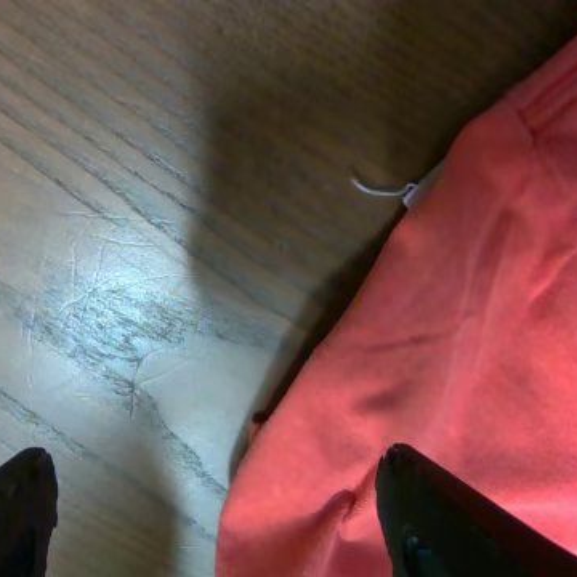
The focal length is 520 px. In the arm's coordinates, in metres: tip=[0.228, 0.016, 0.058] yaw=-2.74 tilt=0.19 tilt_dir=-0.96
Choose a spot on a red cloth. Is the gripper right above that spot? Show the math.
Red cloth: pixel (521, 355)
Going straight down, the gripper lands at: (222, 336)
Offset right in the picture ≈ 0.090 m
Offset up in the picture ≈ -0.001 m
Picture right, in the arm's axes = (cos(yaw), sin(yaw)) = (cos(-2.74), sin(-2.74)) = (-0.920, -0.391)
Picture up, in the arm's axes = (-sin(yaw), cos(yaw)) = (0.391, -0.920)
Move = offset right × picture right + offset up × picture up = 0.090 × (-0.920, -0.391) + (-0.001) × (0.391, -0.920) = (-0.083, -0.034) m
New position = tip + move = (0.228, 0.016) + (-0.083, -0.034) = (0.145, -0.018) m
Length of the move = √((-0.083)² + (-0.034)²) = 0.090 m
Lined up (within 0.02 m)? 0.090 ≥ 0.02, so no
